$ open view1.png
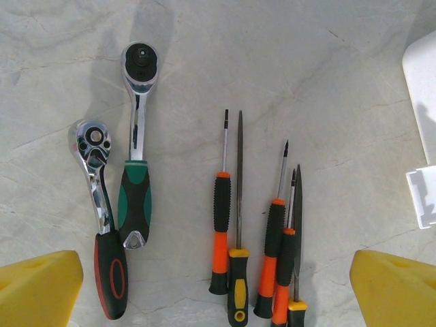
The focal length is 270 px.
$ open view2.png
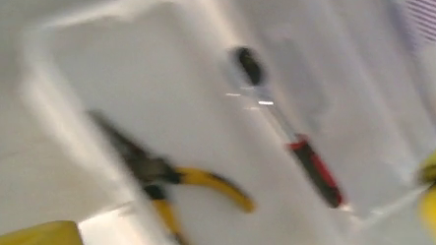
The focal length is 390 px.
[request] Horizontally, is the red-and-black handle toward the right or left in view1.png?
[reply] left
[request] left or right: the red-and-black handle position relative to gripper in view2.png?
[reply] right
